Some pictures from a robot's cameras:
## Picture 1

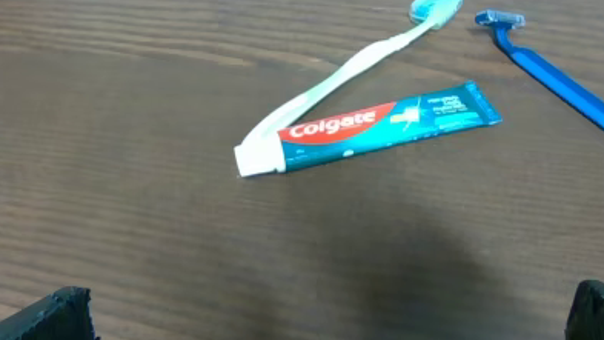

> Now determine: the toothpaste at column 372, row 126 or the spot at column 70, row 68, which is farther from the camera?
spot at column 70, row 68
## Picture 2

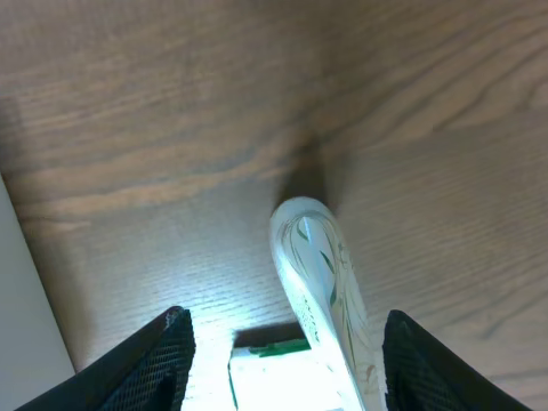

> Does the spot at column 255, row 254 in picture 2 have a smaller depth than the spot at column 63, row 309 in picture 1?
no
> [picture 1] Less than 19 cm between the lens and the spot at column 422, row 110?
no
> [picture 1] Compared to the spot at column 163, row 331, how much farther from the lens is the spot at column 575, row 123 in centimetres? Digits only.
5.2
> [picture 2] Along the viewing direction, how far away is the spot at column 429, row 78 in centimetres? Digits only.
28.2
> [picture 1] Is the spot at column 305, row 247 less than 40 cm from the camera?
yes
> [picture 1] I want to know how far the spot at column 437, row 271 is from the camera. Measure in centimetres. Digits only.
22.9
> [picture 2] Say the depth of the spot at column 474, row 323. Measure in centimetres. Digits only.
30.6
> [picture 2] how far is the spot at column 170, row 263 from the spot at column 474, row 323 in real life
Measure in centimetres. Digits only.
25.8
